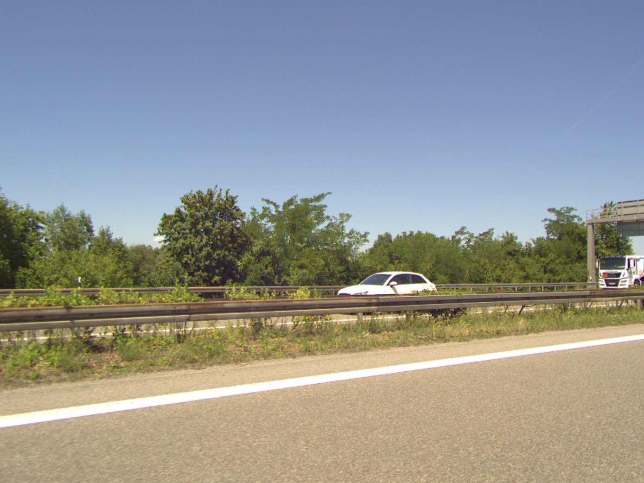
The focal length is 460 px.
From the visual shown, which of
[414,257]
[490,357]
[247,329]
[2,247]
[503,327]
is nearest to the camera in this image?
[490,357]

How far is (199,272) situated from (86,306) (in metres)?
22.7

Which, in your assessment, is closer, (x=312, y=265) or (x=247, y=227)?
(x=312, y=265)

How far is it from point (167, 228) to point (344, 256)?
1387 cm

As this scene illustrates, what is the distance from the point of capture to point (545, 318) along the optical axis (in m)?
11.5

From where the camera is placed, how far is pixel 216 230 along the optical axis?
30.0 metres

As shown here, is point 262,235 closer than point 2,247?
No

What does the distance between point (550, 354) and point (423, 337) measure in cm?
216

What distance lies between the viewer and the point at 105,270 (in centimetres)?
2632

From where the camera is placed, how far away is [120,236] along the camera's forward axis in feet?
110

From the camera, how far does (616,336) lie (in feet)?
31.6

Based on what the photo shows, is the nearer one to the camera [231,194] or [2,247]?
[2,247]

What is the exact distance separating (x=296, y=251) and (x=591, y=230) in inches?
1711

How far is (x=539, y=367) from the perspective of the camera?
6.64m

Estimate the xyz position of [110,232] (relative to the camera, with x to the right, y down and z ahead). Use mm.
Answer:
(-15629, -630, 32974)

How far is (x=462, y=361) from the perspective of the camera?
6.79 m

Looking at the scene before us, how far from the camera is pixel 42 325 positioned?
20.5 feet

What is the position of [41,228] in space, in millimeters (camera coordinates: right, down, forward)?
(-17342, -752, 27441)

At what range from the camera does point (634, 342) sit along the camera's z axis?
351 inches

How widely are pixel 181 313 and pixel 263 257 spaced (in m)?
22.8

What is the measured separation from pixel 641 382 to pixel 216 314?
6.13 meters

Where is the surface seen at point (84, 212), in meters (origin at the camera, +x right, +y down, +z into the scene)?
(-17.66, -2.10, 33.08)

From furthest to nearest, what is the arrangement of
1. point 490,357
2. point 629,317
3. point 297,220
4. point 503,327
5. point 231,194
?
point 297,220 → point 231,194 → point 629,317 → point 503,327 → point 490,357
